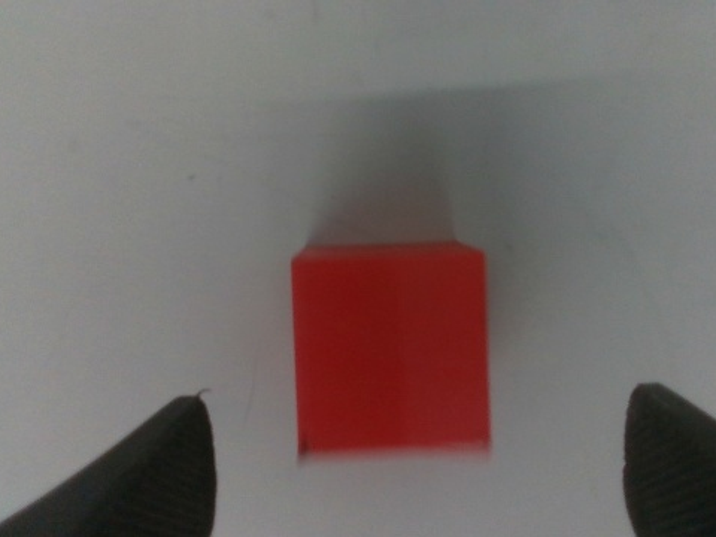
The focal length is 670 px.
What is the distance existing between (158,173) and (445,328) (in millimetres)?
106

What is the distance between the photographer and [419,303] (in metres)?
0.162

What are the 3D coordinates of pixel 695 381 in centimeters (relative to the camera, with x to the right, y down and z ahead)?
(11.2, 3.7, 21.7)

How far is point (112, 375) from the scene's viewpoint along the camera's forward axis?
216 millimetres

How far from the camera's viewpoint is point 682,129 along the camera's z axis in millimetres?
209

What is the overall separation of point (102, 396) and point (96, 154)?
75mm

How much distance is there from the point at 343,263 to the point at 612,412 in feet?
0.374

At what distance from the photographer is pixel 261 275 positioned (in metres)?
0.214

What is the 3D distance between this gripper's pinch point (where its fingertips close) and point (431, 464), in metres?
0.108

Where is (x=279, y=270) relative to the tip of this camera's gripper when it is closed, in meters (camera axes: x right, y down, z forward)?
(-0.036, -0.028, 0.095)

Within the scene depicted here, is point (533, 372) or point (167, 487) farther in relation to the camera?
point (533, 372)

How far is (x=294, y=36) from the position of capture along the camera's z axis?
0.689 ft

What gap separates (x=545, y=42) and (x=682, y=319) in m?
0.100

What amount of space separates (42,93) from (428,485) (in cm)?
17.2

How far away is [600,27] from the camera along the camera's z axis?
0.207 metres

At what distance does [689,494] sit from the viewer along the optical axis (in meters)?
0.092

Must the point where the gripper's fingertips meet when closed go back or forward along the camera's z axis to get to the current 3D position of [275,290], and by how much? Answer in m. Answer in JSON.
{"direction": "forward", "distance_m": 0.095}

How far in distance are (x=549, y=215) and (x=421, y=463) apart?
91 millimetres

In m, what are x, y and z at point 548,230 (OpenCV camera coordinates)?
(0.061, -0.012, 0.213)

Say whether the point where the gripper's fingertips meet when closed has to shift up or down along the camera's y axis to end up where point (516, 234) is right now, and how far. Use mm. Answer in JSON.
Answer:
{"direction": "up", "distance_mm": 40}

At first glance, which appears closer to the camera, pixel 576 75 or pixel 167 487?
pixel 167 487

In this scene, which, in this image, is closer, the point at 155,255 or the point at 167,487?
the point at 167,487

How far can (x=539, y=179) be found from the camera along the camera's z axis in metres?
0.211

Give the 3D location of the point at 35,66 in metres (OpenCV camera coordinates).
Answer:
(-0.097, -0.061, 0.211)

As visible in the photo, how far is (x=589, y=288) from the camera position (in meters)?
0.215
